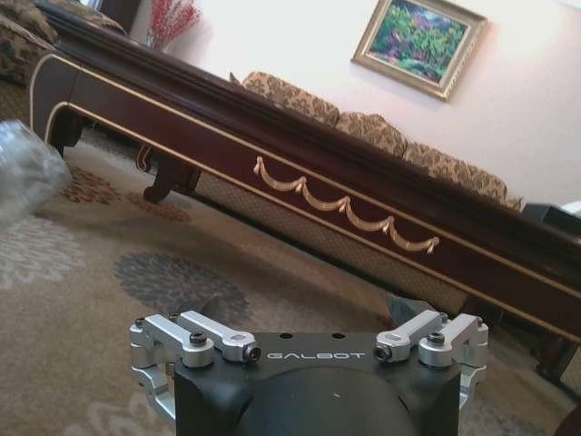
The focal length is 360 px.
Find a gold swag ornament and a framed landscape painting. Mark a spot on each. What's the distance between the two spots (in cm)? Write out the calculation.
Gold swag ornament: at (345, 211), depth ≈ 81.2 cm
Framed landscape painting: at (419, 43), depth ≈ 266.1 cm
Gap in the image plane ≈ 158.5 cm
Depth gap = 266.1 - 81.2 = 184.9 cm
Distance = √(gap in the image plane² + depth gap²) = √(158.5² + 184.9²) = 243.5 cm
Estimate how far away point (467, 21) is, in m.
2.600
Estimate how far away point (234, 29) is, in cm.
283.1
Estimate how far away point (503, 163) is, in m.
2.670
